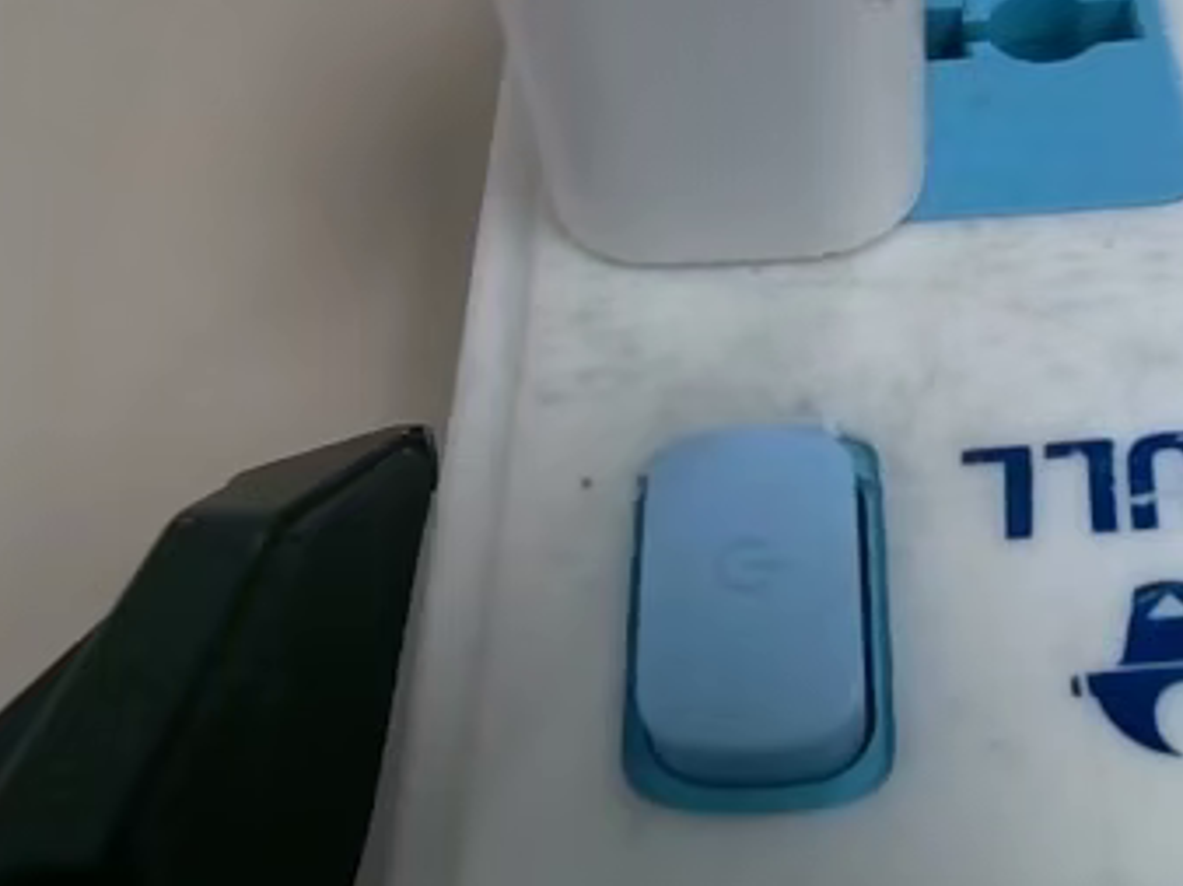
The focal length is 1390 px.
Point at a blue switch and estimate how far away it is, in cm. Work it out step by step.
Pixel: (754, 632)
Endpoints: (757, 428), (757, 810)
Span in the image = 810 - 428 = 382 px
Real span ≈ 2.0 cm
Distance from the camera = focal length × real span / span in the image = 1390 × 2.0 / 382 = 7.3 cm
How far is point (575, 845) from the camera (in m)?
0.067
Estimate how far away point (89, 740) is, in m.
0.063
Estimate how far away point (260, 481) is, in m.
0.087
